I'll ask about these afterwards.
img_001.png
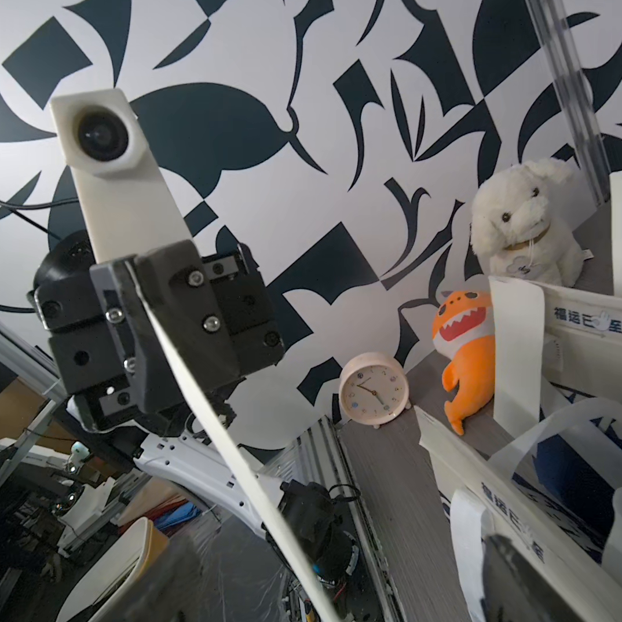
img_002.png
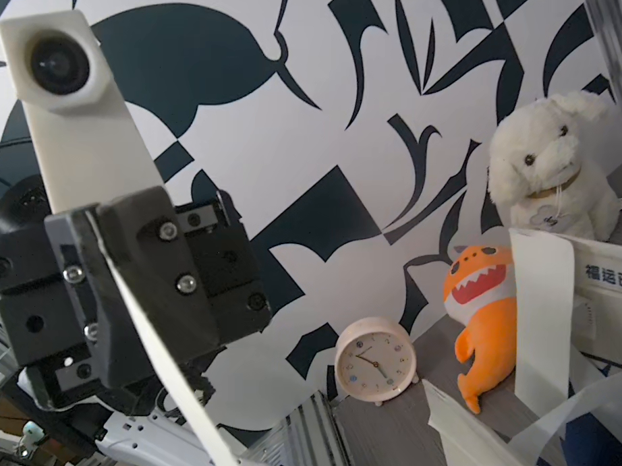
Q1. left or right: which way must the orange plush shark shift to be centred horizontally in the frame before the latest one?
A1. left

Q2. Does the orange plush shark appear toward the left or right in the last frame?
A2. right

